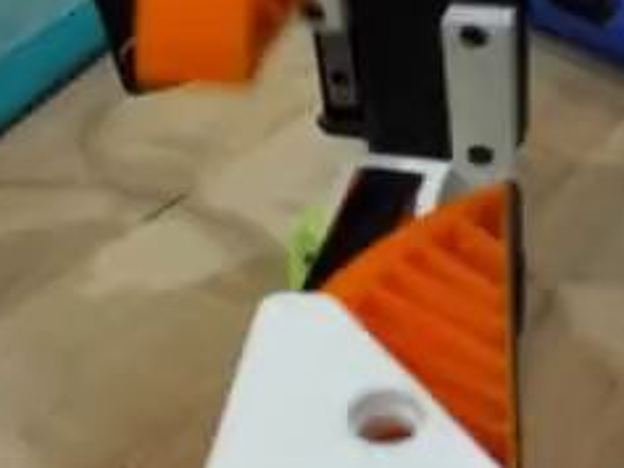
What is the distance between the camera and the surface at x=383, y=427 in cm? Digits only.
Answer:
11.1
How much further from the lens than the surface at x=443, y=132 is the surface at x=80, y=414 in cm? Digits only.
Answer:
9.6
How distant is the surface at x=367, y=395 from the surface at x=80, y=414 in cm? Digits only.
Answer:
26.4
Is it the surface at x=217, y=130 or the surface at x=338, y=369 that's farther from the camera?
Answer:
surface at x=217, y=130
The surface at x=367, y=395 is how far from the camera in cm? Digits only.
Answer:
11.0
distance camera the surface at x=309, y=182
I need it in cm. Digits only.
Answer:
46.2
